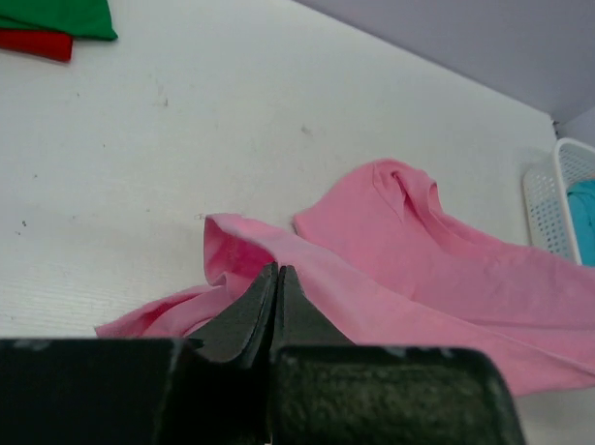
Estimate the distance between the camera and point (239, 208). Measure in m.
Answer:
0.465
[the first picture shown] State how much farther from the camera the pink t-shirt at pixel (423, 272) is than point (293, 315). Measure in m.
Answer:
0.429
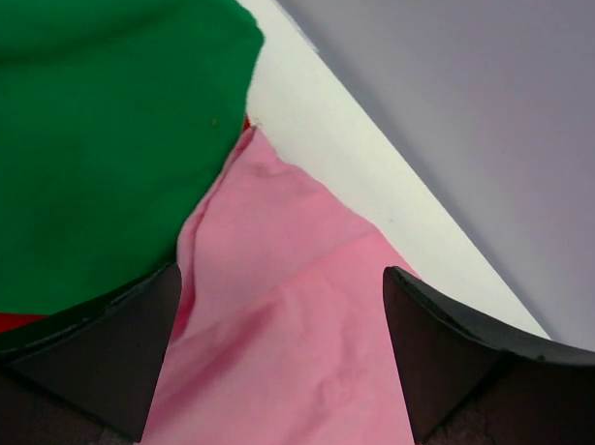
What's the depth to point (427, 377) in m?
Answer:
0.098
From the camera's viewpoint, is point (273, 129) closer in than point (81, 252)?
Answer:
No.
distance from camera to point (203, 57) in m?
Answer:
0.175
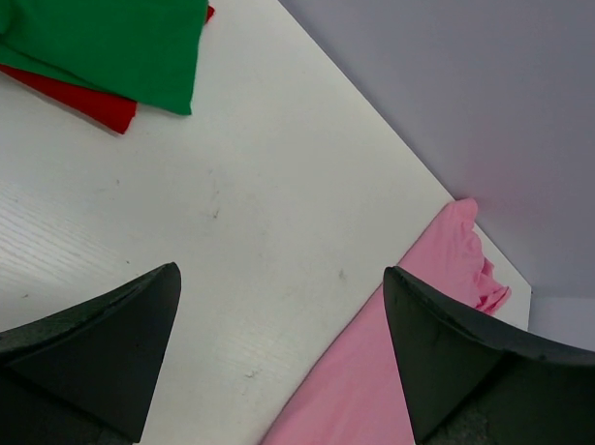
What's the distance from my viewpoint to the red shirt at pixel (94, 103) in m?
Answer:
0.298
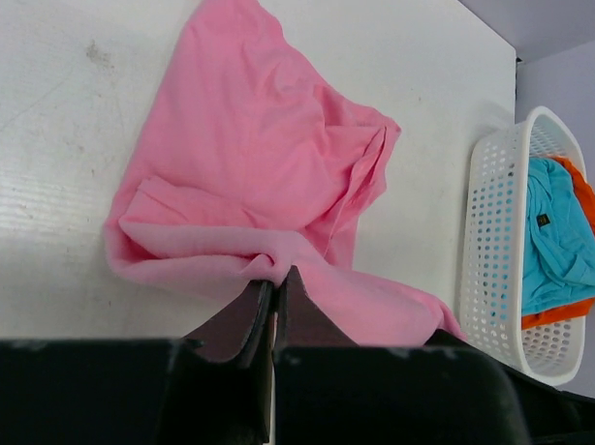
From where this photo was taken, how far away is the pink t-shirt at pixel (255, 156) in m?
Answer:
0.319
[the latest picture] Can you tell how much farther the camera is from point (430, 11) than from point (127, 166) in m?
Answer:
0.233
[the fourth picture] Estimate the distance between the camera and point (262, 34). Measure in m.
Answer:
0.337
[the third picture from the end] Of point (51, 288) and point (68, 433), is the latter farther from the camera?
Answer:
No.
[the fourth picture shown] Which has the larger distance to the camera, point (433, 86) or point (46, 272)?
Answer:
point (433, 86)
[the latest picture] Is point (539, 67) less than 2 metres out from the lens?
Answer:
Yes.
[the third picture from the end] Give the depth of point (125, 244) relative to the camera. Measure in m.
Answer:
0.182
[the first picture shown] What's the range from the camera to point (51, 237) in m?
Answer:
0.368
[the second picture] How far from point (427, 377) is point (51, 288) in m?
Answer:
0.160
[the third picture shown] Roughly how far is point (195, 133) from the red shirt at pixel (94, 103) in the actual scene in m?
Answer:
0.099
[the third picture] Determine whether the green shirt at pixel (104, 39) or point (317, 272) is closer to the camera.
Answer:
green shirt at pixel (104, 39)
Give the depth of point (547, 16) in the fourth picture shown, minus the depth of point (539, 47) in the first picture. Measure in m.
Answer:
-0.141
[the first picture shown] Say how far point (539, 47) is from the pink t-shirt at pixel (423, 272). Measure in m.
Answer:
0.520
